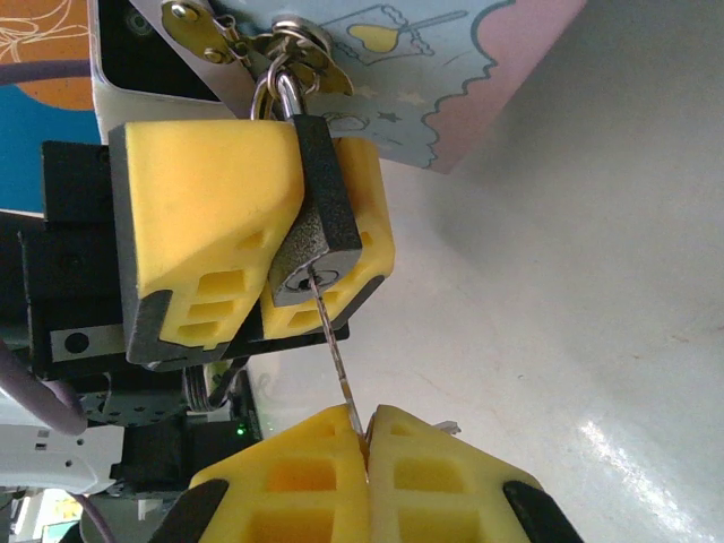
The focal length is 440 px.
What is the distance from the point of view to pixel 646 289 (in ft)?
0.375

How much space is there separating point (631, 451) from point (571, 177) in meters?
0.080

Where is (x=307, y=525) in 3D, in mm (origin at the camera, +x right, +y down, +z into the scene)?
(-7, 35, 60)

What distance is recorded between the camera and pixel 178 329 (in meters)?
0.098

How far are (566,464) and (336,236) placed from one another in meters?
0.108

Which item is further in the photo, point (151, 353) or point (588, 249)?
point (588, 249)

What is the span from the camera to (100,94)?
0.139 metres

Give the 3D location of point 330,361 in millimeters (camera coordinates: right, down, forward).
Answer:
(-19, 64, 308)

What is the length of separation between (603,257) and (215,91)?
11.7cm

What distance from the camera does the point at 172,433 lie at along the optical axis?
0.445 meters

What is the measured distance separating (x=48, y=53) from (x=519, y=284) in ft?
2.012

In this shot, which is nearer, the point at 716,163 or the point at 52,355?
the point at 716,163

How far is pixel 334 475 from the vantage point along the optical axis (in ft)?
0.230

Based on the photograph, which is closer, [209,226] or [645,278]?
[209,226]

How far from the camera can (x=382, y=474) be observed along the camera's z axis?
2.57 inches

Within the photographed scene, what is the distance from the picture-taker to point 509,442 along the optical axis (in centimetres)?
15.3

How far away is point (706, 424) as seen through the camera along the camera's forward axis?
0.328ft

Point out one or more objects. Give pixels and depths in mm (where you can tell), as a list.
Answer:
- thin silvery key [337,362]
- small dark boxy padlock [319,216]: 75 mm
